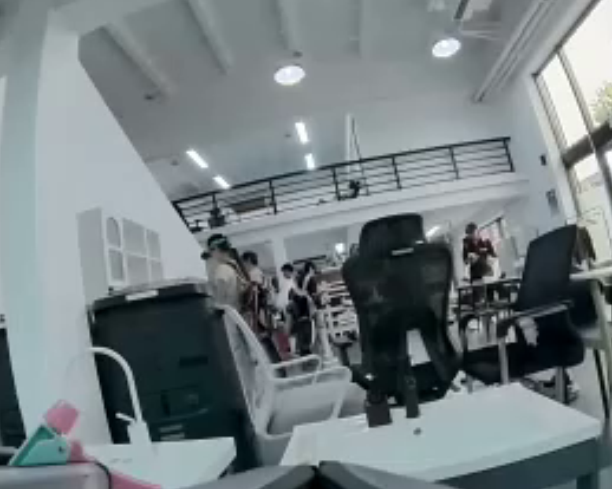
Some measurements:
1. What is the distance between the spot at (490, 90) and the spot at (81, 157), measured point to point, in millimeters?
6623 mm.
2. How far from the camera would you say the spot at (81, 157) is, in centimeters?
279.6 cm.
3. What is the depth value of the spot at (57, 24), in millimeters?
1365 mm.
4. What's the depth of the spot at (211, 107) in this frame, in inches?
261.9 in.
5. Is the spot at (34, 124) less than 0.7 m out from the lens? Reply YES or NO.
NO.
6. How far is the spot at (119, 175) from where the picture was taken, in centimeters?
336.5 cm.
